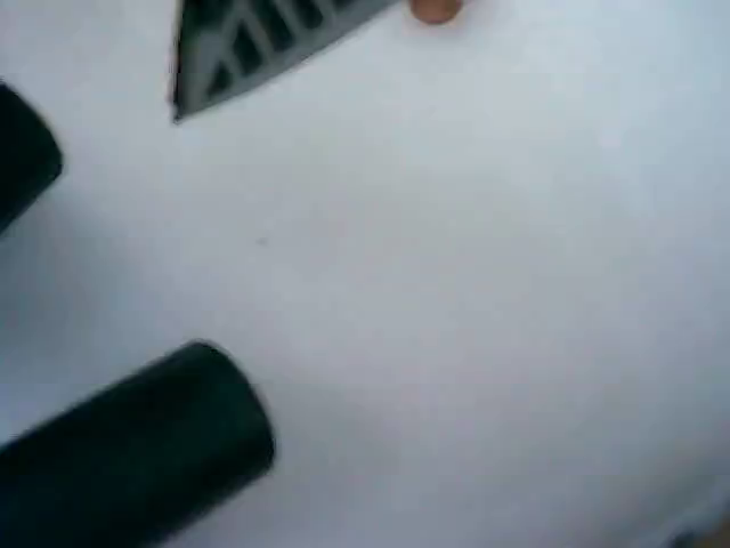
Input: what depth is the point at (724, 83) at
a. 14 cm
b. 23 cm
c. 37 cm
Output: a
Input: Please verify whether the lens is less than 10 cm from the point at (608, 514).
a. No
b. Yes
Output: a
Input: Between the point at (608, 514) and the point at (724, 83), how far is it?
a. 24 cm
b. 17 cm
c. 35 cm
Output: b
